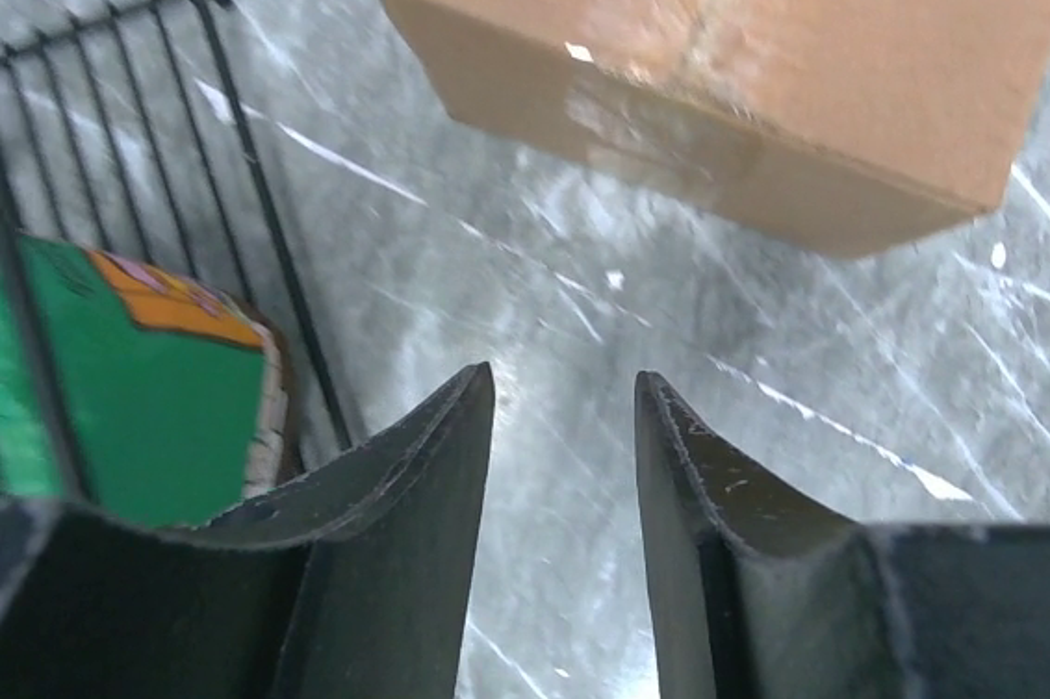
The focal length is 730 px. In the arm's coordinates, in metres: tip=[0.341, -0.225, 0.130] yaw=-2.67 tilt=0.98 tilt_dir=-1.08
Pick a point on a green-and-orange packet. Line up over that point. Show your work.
Green-and-orange packet: at (130, 388)
Spot straight below the gripper: (583, 380)
Error right in the image ≈ -0.100 m
Error up in the image ≈ -0.003 m
Image right, in the arm's axes = (cos(yaw), sin(yaw)) = (cos(-2.67), sin(-2.67)) = (-0.891, -0.454)
Image up, in the arm's axes = (-sin(yaw), cos(yaw)) = (0.454, -0.891)
Move = error right · image right + error up · image up = -0.100 · (-0.891, -0.454) + (-0.003) · (0.454, -0.891) = (0.088, 0.048) m
New position = tip + move = (0.341, -0.225) + (0.088, 0.048) = (0.429, -0.177) m
Distance to move = √(0.088² + 0.048²) = 0.100 m
Lined up before moving (within 0.02 m)? 0.100 ≥ 0.02, so no
